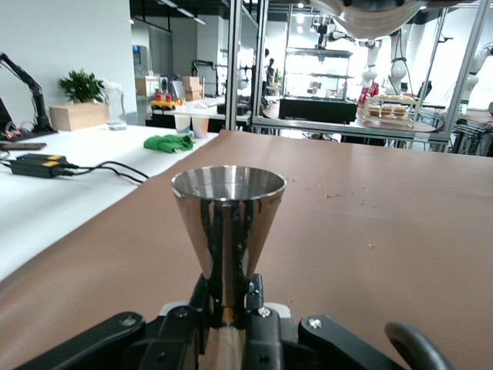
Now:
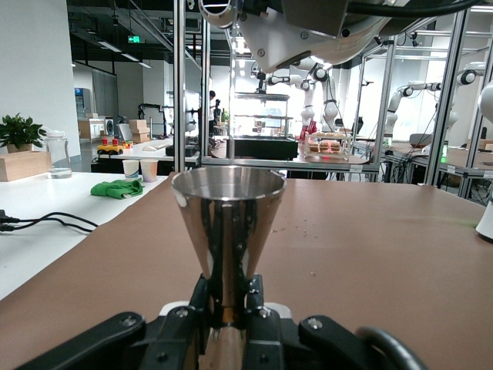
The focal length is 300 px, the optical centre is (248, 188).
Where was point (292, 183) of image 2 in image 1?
[348, 147]
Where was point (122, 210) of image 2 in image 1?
[172, 164]
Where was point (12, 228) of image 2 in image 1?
[72, 174]
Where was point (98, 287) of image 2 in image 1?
[146, 237]
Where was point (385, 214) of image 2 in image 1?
[458, 188]
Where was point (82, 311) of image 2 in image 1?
[130, 259]
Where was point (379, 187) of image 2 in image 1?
[449, 158]
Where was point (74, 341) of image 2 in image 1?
on the gripper
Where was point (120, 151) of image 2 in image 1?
[173, 107]
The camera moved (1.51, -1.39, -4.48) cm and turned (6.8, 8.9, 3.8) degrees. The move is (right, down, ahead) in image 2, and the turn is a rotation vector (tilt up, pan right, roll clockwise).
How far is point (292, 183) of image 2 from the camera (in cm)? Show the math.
Same point in image 1: (348, 147)
Lens distortion: small
With the camera's turn undone = (348, 147) rotated by (-6.8, -8.9, -3.8) degrees = (296, 179)
Shift in x = 296 - 292 = 4 px, too small to triangulate
Depth by eye ≈ 129.1 cm
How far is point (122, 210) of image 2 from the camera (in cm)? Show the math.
Same point in image 1: (172, 164)
Lens distortion: small
With the camera's turn undone = (172, 164) rotated by (-6.8, -8.9, -3.8) degrees = (120, 206)
Shift in y = 206 - 210 = -4 px, too small to triangulate
Depth by eye ≈ 87.5 cm
